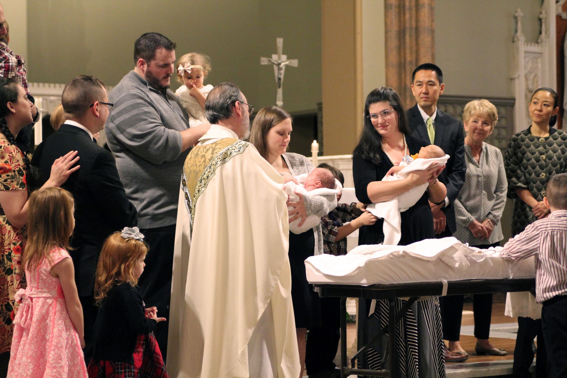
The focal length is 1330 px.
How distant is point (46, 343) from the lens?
5858mm

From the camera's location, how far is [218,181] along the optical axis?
6705 mm

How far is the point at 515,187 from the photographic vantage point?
35.6 feet

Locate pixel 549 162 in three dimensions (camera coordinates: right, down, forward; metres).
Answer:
(2.10, -0.21, 10.51)

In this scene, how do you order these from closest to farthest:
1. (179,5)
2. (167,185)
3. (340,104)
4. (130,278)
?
(130,278) → (167,185) → (340,104) → (179,5)

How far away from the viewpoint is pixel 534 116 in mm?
10765

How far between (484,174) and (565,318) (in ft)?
10.3

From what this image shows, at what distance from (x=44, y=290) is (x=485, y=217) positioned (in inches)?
201

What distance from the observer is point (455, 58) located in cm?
1799

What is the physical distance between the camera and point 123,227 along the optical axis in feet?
21.3

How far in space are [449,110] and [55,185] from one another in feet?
39.0

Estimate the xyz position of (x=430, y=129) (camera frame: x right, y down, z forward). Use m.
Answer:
(1.03, -0.41, 9.30)

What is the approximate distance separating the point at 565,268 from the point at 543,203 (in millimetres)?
3095

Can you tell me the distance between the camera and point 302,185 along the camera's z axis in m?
7.68

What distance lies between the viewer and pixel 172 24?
2407 cm

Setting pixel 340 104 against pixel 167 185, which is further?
pixel 340 104

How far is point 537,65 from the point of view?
18.7m

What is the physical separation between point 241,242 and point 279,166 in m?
1.39

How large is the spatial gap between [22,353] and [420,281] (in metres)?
2.07

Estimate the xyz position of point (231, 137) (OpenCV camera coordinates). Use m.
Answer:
(-0.27, -0.27, 6.94)

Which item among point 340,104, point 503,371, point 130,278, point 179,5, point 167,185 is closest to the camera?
point 130,278

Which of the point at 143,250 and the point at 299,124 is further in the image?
the point at 299,124
